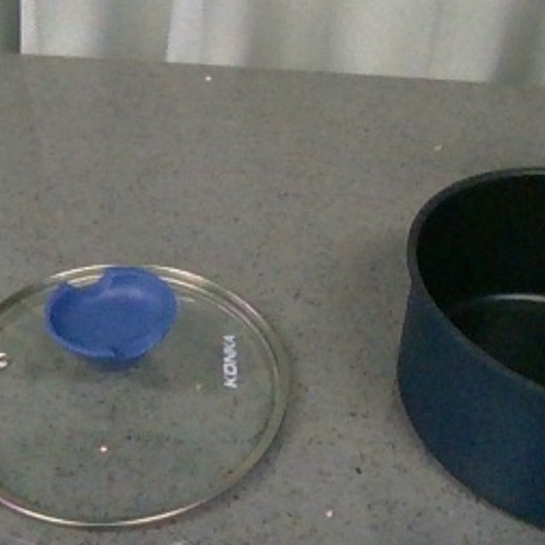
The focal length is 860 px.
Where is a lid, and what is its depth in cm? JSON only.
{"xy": [121, 393], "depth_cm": 41.6}
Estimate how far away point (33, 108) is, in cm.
67.6
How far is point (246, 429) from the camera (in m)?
0.40
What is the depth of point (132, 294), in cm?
40.6
